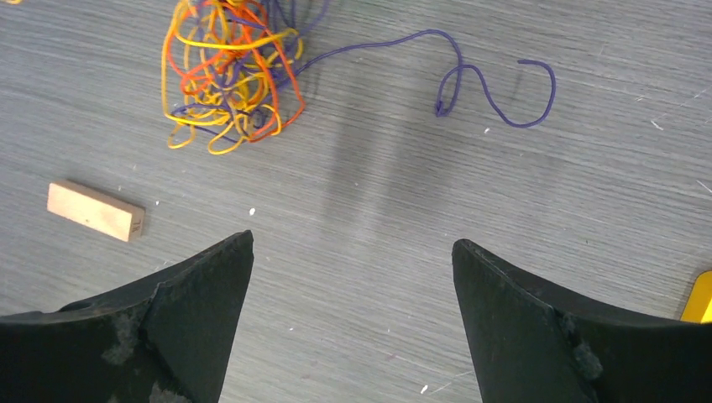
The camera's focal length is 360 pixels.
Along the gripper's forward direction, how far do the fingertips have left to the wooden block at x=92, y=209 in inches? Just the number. 3.6
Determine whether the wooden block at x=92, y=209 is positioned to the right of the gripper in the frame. no
